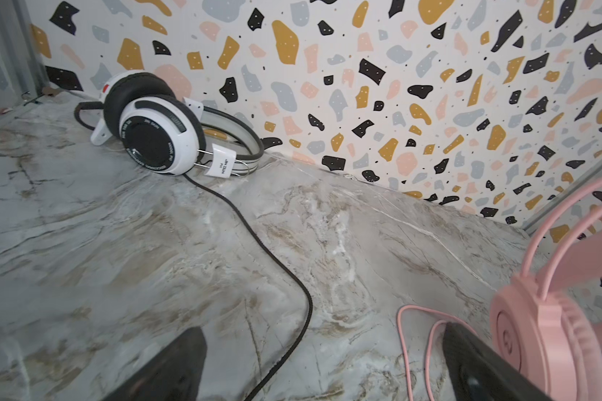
**Along the approach axis only, how far from the fingertips to the earcup at (x=140, y=84)? A rough figure will do.**
29 cm

**Relative to my gripper, is the pink headset at (x=546, y=338) on the left or the right?**
right

**how far the white-and-black headphones at (x=155, y=123) from gripper fingers
A rough figure will do.**
32 cm

**Must the end effector translate rightward to align with the earcup at (x=140, y=84)? Return a boolean.**
false

**how far away is the pink headset at (x=546, y=338) from the camera in this shot
A rough figure will do.**
19 cm

